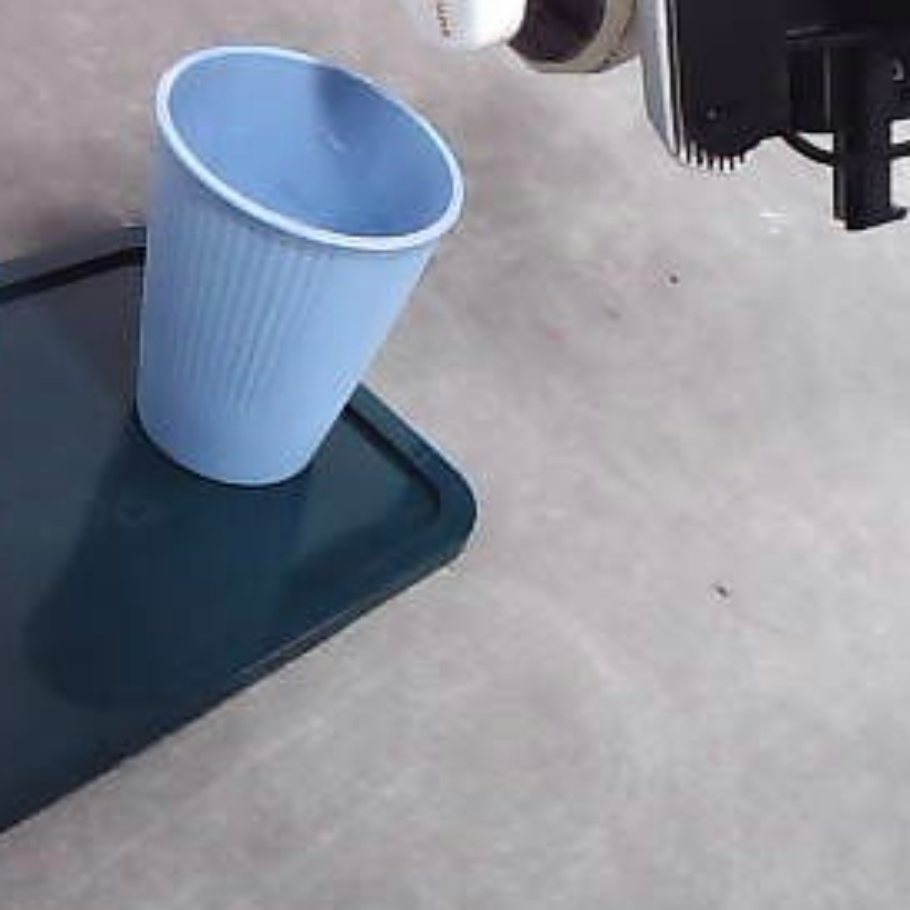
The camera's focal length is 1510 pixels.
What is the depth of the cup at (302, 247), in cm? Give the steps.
Actual size ~ 12.3 cm
Endpoints: (285, 477), (316, 62)
Apparent size = sqrt((316 - 285)**2 + (477 - 62)**2) = 416 px
Distance = focal length * actual size / apparent size = 1510 * 12.3 / 416 = 44.6 cm
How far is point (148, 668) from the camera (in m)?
0.411
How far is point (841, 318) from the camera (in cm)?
71.7
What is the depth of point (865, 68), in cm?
38.0
